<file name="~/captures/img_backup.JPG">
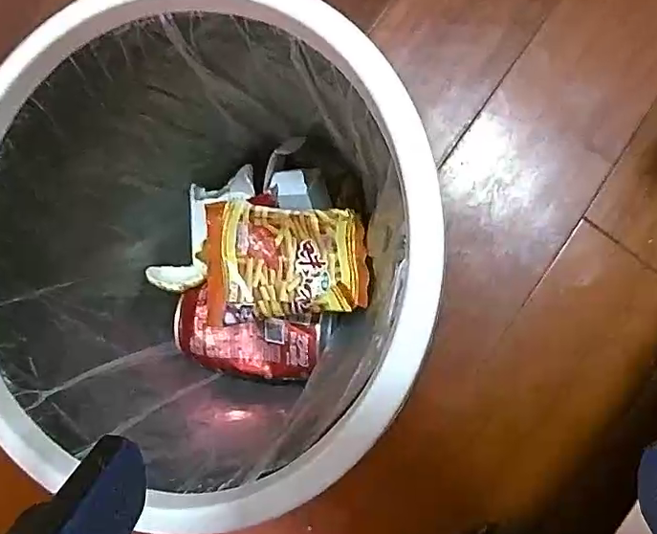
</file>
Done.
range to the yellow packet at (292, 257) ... 37 cm
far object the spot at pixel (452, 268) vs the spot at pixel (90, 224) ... the spot at pixel (452, 268)
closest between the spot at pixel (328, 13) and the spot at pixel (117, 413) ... the spot at pixel (328, 13)
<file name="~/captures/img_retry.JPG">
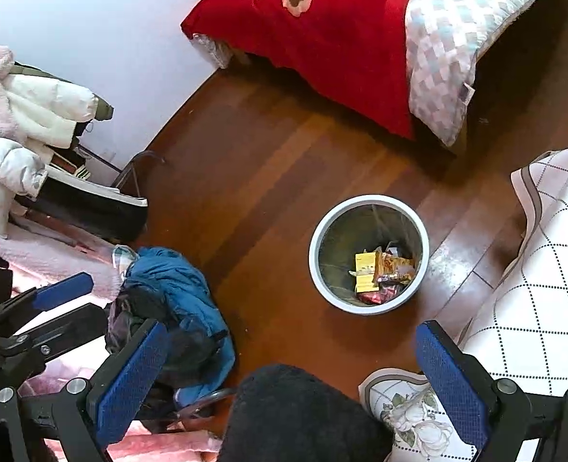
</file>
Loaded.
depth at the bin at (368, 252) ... 75 cm
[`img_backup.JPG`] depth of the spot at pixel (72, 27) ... 24 cm
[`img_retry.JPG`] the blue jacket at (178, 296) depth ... 87 cm
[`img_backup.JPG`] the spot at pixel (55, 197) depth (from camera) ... 31 cm
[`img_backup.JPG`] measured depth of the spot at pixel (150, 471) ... 26 cm
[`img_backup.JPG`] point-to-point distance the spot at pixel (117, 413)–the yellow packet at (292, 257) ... 14 cm
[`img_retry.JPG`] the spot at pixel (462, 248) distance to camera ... 69 cm
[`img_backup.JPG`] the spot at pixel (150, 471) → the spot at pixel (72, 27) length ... 21 cm
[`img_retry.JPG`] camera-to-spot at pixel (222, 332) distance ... 84 cm
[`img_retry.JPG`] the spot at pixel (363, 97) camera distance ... 81 cm
